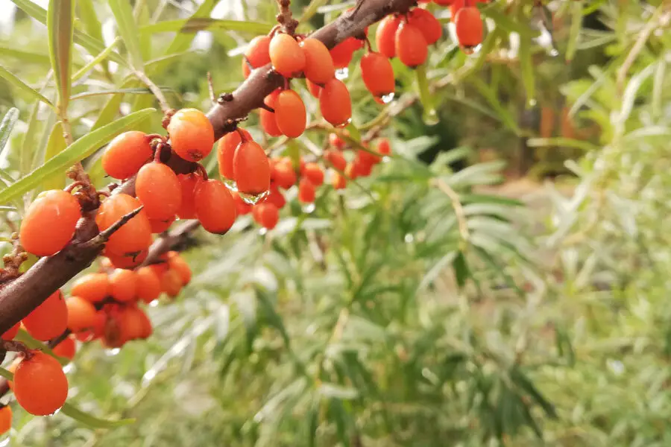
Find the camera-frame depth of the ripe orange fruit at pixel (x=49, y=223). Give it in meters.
0.089 m
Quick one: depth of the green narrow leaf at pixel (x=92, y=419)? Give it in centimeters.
11.2 cm
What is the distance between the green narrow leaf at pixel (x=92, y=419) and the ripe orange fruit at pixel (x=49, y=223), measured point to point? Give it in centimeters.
4.0 cm
